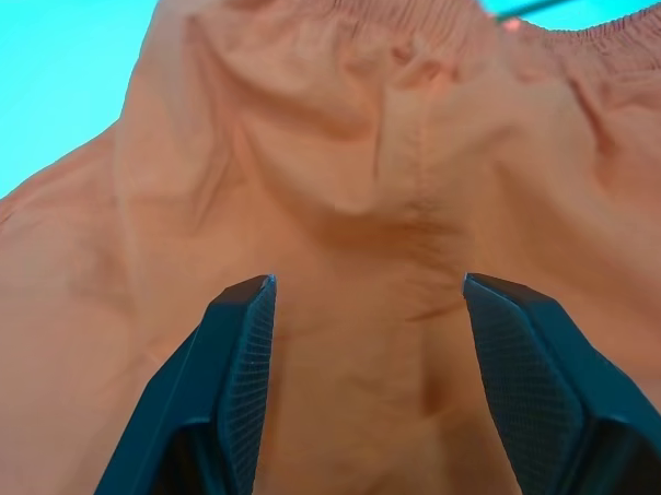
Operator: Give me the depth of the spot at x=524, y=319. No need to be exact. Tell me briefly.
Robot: Close to 74 millimeters.
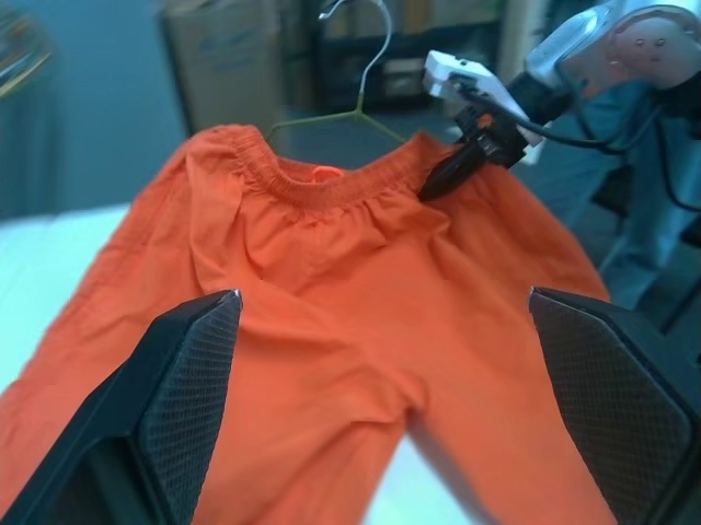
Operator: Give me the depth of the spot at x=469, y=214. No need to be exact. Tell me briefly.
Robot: Close to 391 millimeters.
